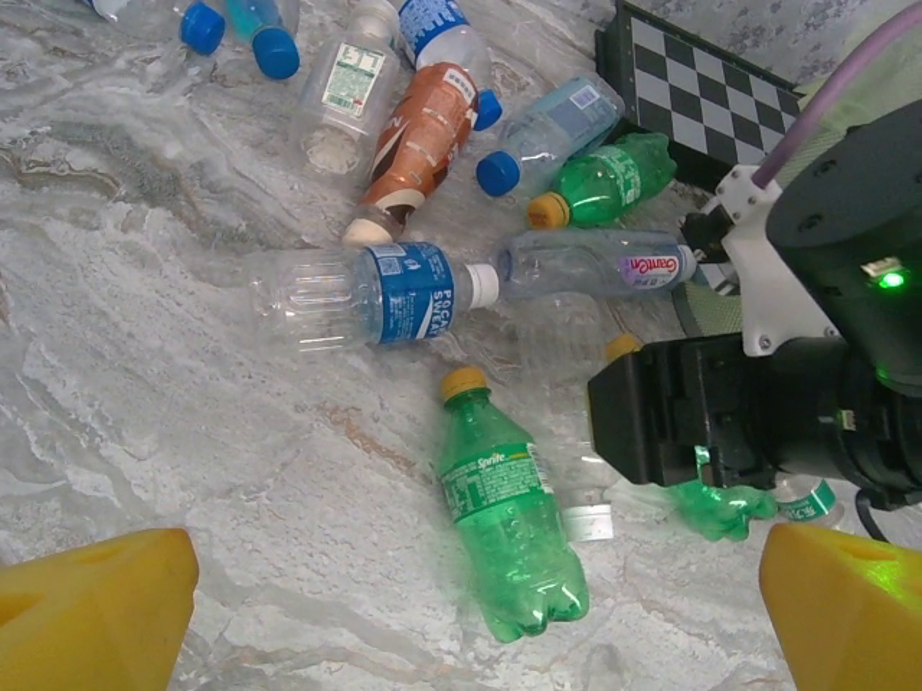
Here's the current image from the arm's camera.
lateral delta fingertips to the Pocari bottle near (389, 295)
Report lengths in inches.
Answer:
2.0 in left.
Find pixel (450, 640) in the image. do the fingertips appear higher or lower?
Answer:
Higher.
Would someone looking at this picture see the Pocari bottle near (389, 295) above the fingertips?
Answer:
Yes.
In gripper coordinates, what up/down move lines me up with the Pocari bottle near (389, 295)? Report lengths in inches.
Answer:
1.8 in down.
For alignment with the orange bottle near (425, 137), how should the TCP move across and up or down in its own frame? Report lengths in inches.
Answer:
1.4 in left, 1.3 in up.
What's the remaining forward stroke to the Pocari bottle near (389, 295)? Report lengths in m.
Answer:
0.245 m.
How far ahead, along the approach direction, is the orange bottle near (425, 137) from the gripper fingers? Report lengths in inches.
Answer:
13.9 in.
